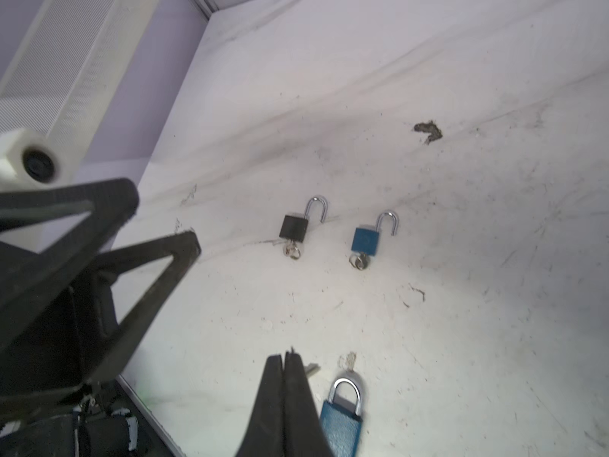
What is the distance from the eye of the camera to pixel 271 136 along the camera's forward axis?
1.286ft

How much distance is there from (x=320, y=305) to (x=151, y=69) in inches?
23.20

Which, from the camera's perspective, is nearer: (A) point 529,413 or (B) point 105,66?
(A) point 529,413

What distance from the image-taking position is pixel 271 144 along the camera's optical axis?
1.275ft

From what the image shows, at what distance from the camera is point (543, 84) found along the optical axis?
0.863 ft

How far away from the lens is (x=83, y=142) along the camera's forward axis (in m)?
0.36

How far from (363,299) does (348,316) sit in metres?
0.02

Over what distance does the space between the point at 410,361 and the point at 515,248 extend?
12.9 cm

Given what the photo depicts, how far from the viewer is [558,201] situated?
0.773 ft

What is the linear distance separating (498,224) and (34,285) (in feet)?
1.02

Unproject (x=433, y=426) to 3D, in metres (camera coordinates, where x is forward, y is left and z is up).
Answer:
(0.228, -0.105, -0.153)

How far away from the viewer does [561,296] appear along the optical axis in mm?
219

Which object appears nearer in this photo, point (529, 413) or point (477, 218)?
point (529, 413)

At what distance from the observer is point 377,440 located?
24.0 cm

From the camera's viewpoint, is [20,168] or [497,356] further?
[497,356]

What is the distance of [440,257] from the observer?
0.26m

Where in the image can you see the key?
(310, 368)

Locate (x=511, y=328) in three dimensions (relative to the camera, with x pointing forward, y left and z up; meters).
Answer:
(0.225, -0.166, -0.075)
